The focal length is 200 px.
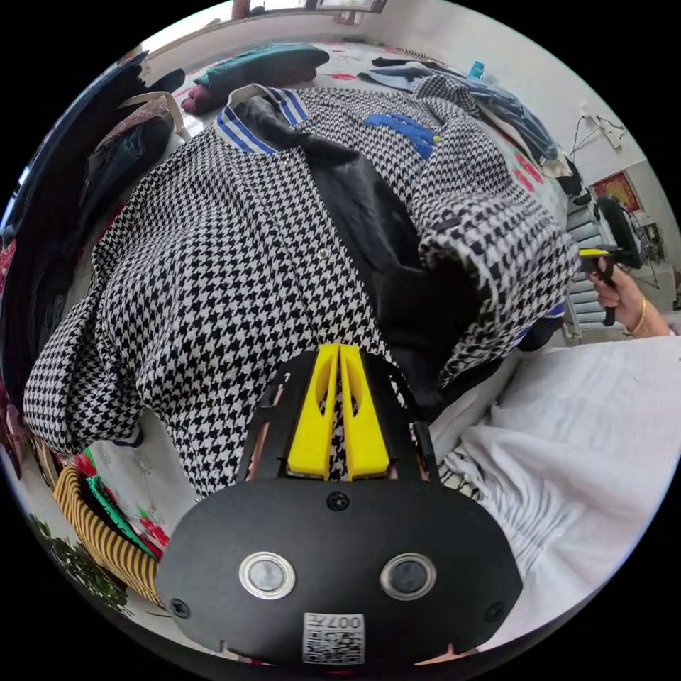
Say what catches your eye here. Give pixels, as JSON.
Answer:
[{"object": "folded teal garment", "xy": [269, 59]}]

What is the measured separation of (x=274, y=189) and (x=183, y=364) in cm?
18.6

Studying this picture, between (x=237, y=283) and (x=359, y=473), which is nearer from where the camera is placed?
(x=359, y=473)

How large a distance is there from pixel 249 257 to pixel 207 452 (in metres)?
0.16

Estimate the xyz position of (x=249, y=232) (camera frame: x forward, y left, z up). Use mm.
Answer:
(149, 83, 102)

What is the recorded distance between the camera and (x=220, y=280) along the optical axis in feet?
0.43

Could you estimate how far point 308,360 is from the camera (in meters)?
0.11

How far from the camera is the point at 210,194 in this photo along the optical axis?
14.8cm

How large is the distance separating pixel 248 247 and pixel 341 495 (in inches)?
7.07

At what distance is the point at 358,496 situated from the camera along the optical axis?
47 millimetres

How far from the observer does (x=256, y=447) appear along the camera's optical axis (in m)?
0.07

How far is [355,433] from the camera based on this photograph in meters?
0.07

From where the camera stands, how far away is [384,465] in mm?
61

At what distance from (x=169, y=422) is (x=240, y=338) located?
10.0 centimetres

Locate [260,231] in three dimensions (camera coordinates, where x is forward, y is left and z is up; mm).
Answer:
(147, 71, 100)

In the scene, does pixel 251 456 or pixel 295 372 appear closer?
pixel 251 456

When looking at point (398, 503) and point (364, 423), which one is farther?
point (364, 423)

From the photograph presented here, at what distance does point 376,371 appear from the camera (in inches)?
4.07
